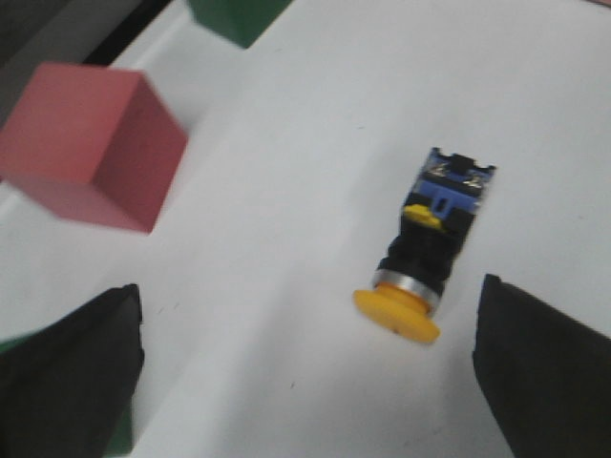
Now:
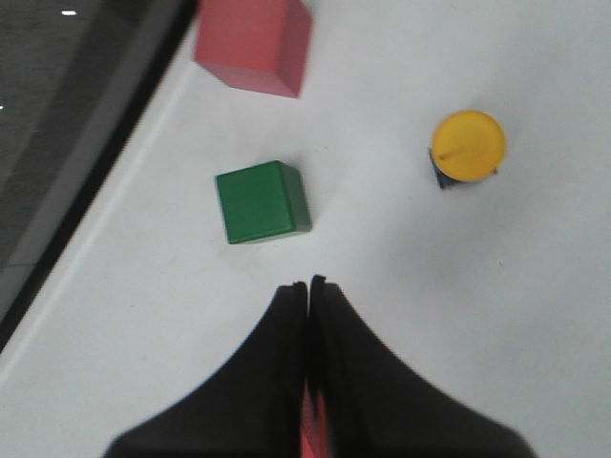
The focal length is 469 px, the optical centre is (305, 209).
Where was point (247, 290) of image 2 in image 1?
out of view
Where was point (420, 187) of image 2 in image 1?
[307, 370]
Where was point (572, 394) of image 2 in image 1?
out of view
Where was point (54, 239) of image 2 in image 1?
out of view
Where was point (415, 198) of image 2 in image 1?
[300, 389]
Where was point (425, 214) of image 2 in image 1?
[313, 416]
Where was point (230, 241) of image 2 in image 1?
out of view
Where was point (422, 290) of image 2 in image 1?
out of view
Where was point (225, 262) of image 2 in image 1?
out of view
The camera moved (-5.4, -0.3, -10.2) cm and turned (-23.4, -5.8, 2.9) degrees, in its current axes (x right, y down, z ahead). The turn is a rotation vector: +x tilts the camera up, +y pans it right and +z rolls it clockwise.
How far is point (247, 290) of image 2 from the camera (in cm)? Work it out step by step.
In image 1: out of view, so can't triangulate
Depth by eye ≈ 35.4 cm
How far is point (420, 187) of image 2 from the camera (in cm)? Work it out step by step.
In image 1: (307, 370)
Lens distortion: small
Corrected for the turn = (307, 370) rotated by (23.4, 5.8, -2.9) degrees = (357, 171)
Shift in x = 357 - 420 = -63 px
Pixels from centre = 357 - 305 = 52 px
Depth = (focal length * move right - pixels from centre * move ahead) / shift = (469 * (-5.4) - 52 * (-10.2)) / (-63) = (-2532.6 - (-530.4)) / (-63) = -2002.2 / (-63) = 31.8 cm
